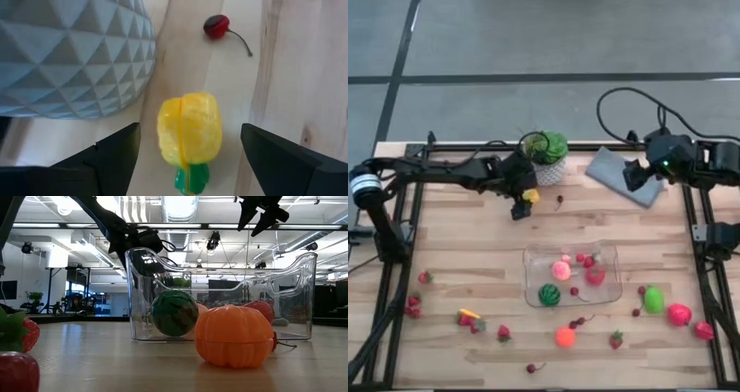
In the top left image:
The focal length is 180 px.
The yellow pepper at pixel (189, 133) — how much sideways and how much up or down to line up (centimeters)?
left 0.1 cm; down 0.5 cm
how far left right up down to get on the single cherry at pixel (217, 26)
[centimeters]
right 2.6 cm; up 6.3 cm
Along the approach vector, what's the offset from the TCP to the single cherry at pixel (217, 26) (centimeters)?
7.1 cm
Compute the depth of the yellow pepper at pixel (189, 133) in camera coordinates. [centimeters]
11.6 cm
